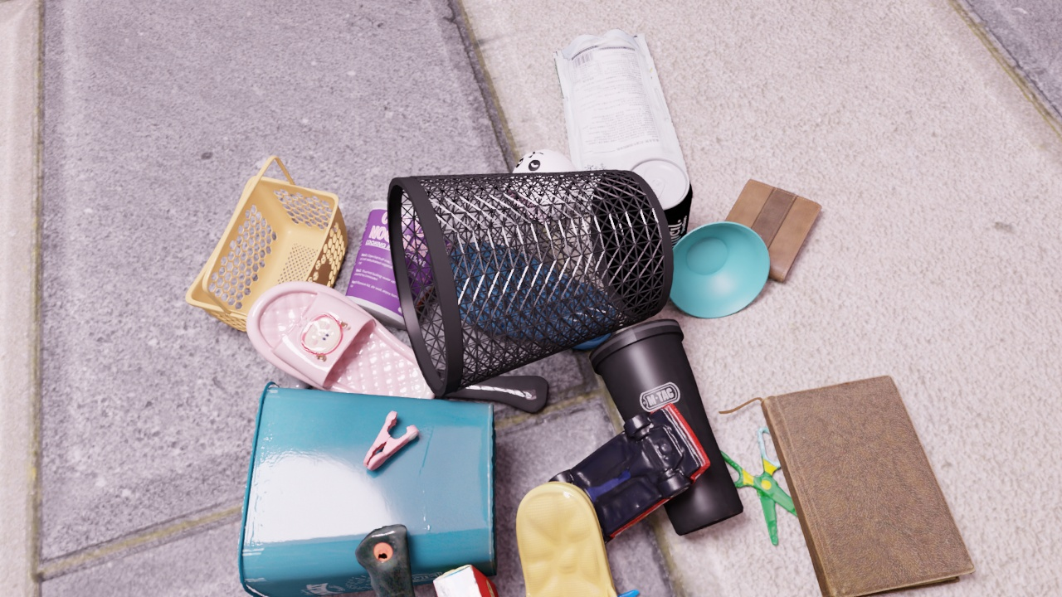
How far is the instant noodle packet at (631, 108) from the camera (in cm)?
102.5
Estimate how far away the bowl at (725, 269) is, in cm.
89.1
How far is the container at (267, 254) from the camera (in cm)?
90.6
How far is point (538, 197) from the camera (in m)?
0.931
